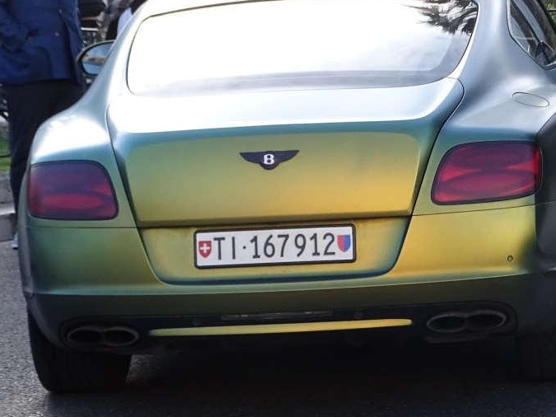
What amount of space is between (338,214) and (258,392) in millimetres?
976

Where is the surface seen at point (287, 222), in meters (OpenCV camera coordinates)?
(0.03, 0.04, 4.50)

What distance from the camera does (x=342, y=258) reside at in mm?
4474

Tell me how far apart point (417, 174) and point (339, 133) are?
0.84 ft

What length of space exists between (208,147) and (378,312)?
0.69 meters

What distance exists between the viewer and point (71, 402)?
5.24 meters

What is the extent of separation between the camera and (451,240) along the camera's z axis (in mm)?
4450

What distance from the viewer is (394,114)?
15.0ft

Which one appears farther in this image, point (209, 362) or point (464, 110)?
point (209, 362)

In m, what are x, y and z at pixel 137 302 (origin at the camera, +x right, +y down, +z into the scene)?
(-0.41, 0.27, 4.58)

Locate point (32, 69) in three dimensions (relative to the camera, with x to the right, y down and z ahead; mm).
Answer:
(-1375, -780, 8773)

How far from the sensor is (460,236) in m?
4.45

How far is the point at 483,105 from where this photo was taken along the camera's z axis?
185 inches

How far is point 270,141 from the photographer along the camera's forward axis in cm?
451

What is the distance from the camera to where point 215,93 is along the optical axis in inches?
193

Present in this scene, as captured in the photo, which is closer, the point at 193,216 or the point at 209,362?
the point at 193,216

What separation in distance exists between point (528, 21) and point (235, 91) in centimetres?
155

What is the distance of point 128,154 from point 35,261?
0.46 metres

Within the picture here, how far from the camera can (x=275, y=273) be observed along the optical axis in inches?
177

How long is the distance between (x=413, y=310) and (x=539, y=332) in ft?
1.62
